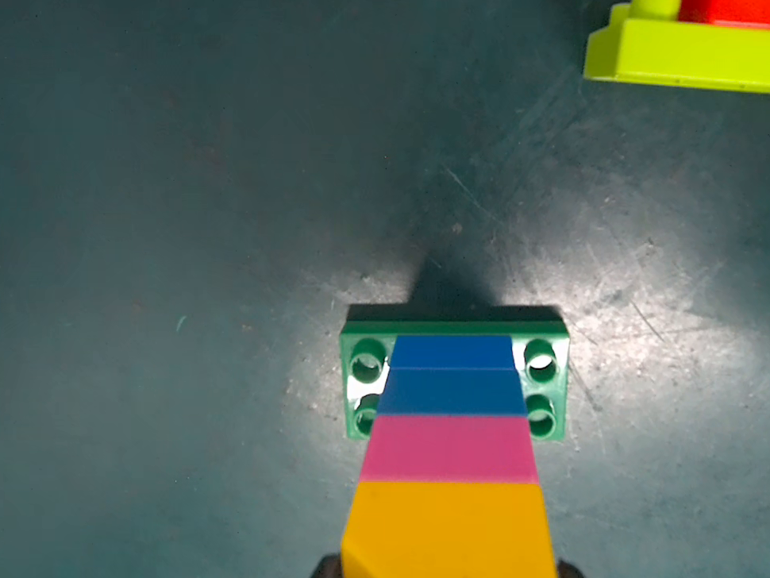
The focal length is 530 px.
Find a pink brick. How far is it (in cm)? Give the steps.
Location: (421, 447)
Endpoints: (368, 448), (533, 450)
Apparent span = sqrt((533 - 368)^2 + (450 - 448)^2) = 165 px
Physical span: about 2.8 cm
Distance from the camera = focal length * physical span / apparent span = 530 * 2.8 / 165 = 9.0 cm
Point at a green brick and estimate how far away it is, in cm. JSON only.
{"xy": [368, 337], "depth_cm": 13.0}
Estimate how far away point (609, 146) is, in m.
0.126
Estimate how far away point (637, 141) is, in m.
0.125
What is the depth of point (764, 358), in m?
0.142
